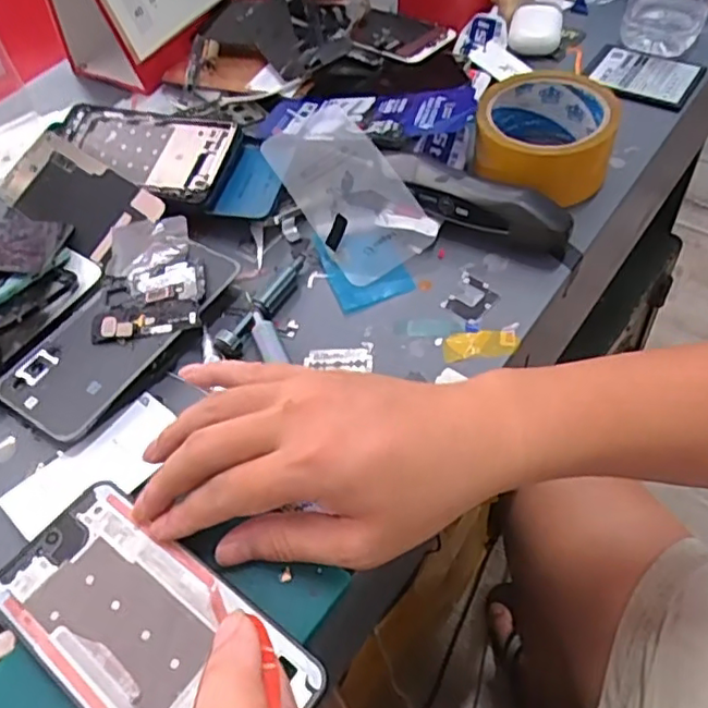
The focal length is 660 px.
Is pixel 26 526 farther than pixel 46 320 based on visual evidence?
No

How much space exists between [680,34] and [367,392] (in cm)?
46.0

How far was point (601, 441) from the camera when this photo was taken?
1.048 ft

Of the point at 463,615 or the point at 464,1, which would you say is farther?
the point at 463,615

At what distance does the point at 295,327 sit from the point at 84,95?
398 millimetres

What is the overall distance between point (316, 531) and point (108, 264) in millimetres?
263

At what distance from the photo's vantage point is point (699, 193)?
148.6cm

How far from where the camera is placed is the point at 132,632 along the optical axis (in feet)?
0.991

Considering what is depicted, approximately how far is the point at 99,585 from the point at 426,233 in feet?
0.965

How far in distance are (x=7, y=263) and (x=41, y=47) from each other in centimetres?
32.9

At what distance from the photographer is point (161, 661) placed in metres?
0.293

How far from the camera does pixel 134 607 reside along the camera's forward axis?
30.9cm

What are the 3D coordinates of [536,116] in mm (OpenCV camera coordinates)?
(140, -182, 507)

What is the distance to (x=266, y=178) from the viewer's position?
48.1cm

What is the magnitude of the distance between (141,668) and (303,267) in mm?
264

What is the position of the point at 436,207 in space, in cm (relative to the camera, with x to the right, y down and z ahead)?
(5.6, -10.0, 44.9)

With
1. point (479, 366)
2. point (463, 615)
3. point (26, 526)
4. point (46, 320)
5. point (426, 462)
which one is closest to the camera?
point (426, 462)

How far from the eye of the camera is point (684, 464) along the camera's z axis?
34.8 centimetres

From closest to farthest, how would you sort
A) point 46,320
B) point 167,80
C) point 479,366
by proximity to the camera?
point 479,366 < point 46,320 < point 167,80

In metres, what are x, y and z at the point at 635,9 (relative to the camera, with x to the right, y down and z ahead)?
(0.244, -0.298, 0.572)

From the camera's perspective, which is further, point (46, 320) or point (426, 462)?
point (46, 320)

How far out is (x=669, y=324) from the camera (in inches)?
49.64

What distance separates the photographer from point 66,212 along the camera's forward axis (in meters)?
0.493
